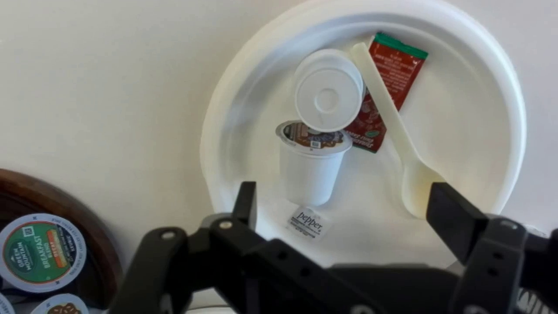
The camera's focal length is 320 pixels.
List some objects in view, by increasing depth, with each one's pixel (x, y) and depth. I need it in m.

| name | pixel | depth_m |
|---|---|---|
| green coffee pod | [41, 252] | 0.204 |
| red sauce packet | [399, 64] | 0.210 |
| brown wooden tray | [21, 194] | 0.223 |
| white plate | [464, 113] | 0.226 |
| white plastic spoon | [418, 178] | 0.237 |

